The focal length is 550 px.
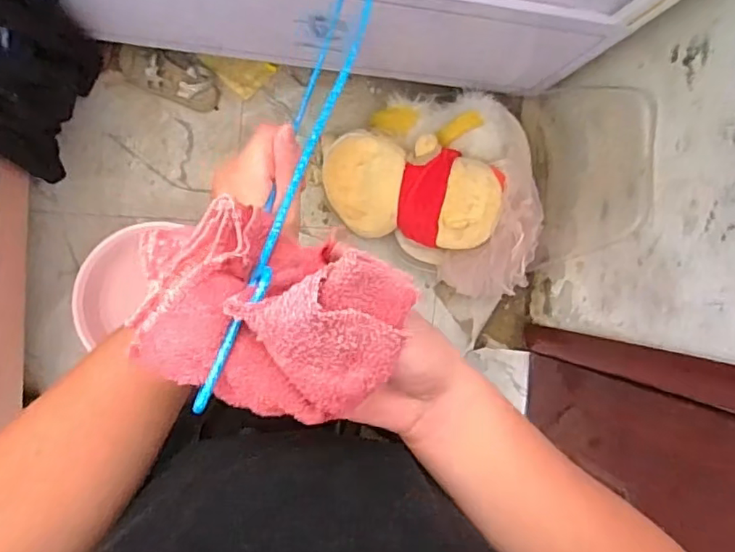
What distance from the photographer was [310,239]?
143.3 centimetres

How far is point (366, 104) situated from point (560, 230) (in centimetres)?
56.0

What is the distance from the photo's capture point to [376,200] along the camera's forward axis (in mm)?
1272

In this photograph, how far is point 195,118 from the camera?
1.351 metres

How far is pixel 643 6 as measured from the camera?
0.960 metres

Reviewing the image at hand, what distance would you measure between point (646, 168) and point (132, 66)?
1.118 metres

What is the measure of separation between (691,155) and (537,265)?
1.677 feet

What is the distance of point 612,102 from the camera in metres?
1.141

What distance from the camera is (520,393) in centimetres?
153.2

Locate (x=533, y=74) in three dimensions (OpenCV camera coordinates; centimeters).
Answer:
(37.6, -45.6, 126.7)

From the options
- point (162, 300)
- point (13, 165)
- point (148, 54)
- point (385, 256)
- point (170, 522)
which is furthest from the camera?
point (385, 256)

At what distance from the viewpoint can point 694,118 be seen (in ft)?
3.129

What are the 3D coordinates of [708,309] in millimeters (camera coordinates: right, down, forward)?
(566, 56, 938)

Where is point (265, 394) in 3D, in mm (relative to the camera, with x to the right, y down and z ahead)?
(-48, 57, 262)

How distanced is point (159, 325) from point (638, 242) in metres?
1.057

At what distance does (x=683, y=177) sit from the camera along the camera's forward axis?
98.2 cm

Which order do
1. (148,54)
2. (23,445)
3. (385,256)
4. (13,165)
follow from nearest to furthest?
(23,445), (13,165), (148,54), (385,256)

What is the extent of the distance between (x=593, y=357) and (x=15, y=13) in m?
1.399

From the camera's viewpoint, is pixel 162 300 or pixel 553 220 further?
pixel 553 220

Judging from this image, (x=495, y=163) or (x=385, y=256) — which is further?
(x=385, y=256)

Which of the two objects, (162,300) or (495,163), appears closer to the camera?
(162,300)

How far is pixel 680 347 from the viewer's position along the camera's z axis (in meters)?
1.005
